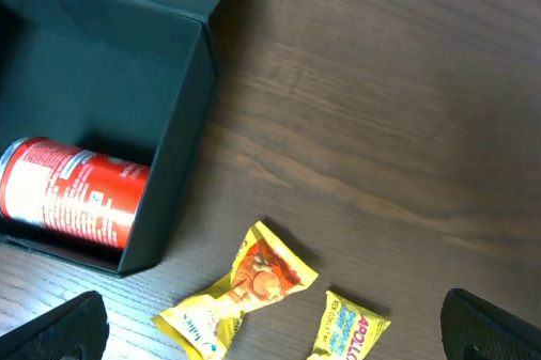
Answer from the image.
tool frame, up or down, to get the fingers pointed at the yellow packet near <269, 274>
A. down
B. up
A
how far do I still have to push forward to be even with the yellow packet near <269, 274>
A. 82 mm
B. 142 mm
B
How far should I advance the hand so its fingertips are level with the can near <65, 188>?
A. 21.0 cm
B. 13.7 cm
B
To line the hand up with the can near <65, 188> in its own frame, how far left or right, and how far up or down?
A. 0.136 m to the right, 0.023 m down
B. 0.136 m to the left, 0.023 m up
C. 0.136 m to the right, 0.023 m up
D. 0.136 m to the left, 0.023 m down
D
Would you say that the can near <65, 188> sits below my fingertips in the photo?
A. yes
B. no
B
